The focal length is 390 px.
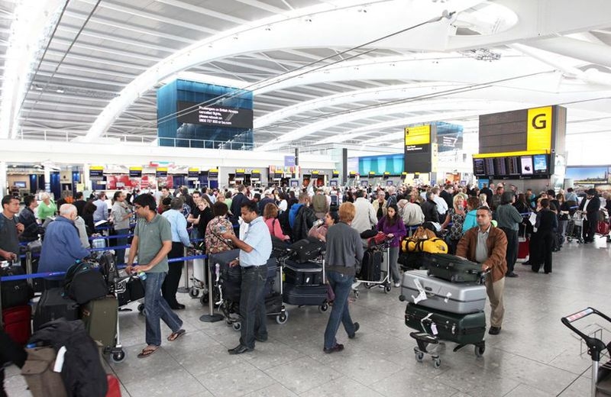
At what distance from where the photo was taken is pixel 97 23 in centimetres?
1636

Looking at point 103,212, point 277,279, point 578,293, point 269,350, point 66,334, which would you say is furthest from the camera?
point 103,212

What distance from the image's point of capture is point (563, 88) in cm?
2039

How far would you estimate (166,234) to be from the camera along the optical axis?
413 cm

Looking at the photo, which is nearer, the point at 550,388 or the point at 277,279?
the point at 550,388

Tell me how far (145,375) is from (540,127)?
14506 mm

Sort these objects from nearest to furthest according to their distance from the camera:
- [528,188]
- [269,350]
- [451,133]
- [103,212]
[269,350], [103,212], [528,188], [451,133]

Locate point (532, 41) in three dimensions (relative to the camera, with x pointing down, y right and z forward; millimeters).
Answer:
(-4604, 6665, 11414)

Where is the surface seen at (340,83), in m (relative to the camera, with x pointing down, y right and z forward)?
(-8.32, 2.52, 28.17)

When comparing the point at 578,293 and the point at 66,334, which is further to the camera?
the point at 578,293

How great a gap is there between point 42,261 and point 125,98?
25154 millimetres

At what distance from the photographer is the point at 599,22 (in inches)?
328

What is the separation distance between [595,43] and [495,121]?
3.79 metres

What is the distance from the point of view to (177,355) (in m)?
4.08

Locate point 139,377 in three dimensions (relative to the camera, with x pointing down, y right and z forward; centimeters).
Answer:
(167, -155, 363)

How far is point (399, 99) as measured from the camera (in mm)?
30500

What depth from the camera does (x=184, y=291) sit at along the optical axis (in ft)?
21.6

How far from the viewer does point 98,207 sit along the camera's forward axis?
380 inches

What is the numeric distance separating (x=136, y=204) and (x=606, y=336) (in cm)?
547

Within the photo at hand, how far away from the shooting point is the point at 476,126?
47000 millimetres

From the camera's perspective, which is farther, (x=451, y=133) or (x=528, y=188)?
(x=451, y=133)

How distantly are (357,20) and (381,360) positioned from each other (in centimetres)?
1265

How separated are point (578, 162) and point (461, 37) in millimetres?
47569
